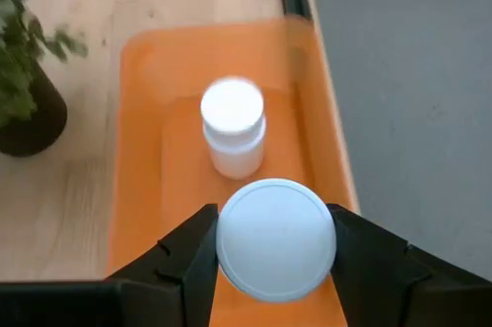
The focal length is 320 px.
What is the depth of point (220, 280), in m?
0.21
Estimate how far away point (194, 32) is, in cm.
21.2
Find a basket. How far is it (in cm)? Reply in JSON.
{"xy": [144, 161], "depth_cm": 21.6}
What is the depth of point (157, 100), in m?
0.25
